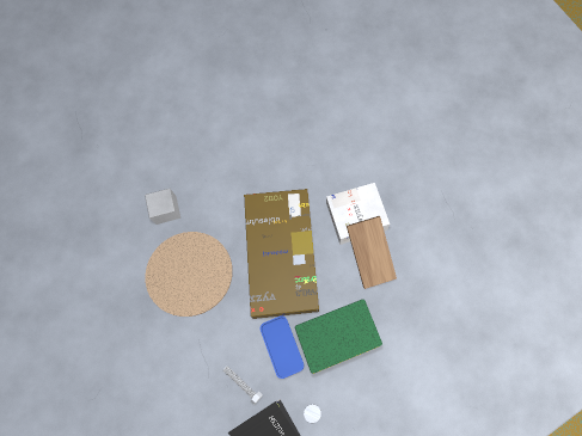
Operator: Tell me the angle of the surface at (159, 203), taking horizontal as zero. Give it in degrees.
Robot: about 0°
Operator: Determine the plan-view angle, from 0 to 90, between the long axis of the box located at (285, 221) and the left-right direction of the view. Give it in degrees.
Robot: about 85°
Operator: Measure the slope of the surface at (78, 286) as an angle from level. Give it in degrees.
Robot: about 0°
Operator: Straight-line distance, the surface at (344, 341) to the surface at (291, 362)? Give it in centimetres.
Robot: about 7 cm
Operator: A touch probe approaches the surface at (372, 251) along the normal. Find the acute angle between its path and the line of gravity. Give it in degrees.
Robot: about 25°
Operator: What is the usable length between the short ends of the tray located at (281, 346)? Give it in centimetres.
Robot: about 6 cm
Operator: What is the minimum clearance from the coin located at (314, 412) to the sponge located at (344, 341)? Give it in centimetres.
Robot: about 3 cm
